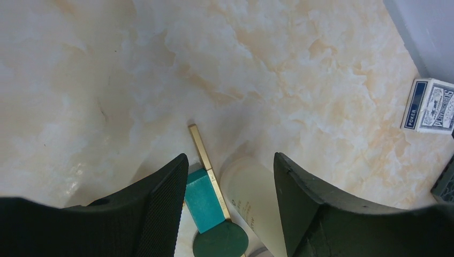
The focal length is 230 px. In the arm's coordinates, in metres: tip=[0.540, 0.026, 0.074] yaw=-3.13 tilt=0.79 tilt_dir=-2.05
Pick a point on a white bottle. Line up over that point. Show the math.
White bottle: pixel (248, 187)
Going straight down, the gripper lands at: (205, 141)
Offset right in the picture ≈ 0.023 m
Offset up in the picture ≈ -0.032 m
Picture right, in the arm's axes = (cos(yaw), sin(yaw)) = (cos(-3.13), sin(-3.13)) = (-1.000, -0.012)
Picture up, in the arm's axes = (-sin(yaw), cos(yaw)) = (0.012, -1.000)
Move = offset right × picture right + offset up × picture up = 0.023 × (-1.000, -0.012) + (-0.032) × (0.012, -1.000) = (-0.023, 0.032) m
Target = tip + move = (0.540, 0.026) + (-0.023, 0.032) = (0.517, 0.058) m
Length of the move = √((-0.023)² + 0.032²) = 0.039 m
Lined up to begin with (within 0.02 m)? 0.039 ≥ 0.02, so no
